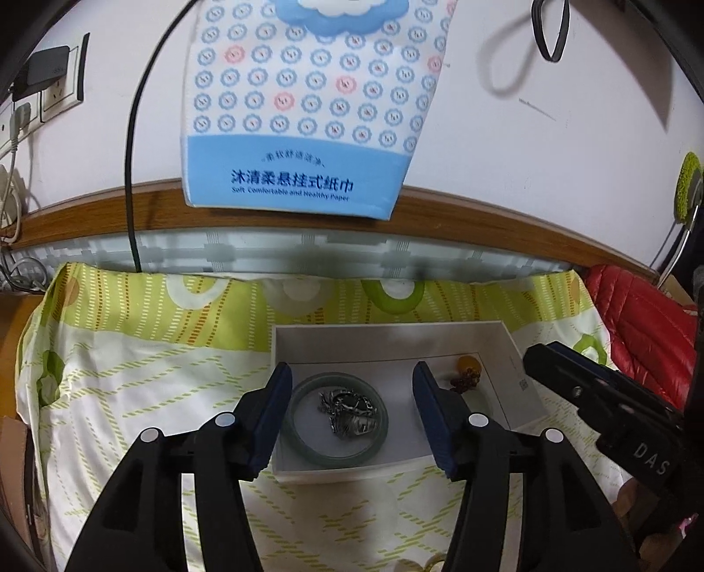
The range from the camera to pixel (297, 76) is 10.6 centimeters.
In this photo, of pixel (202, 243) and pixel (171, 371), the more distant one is pixel (202, 243).
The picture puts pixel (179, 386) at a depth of 16.3 centimeters.
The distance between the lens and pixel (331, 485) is 13.9 centimeters.
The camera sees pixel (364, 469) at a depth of 11.4 centimeters.
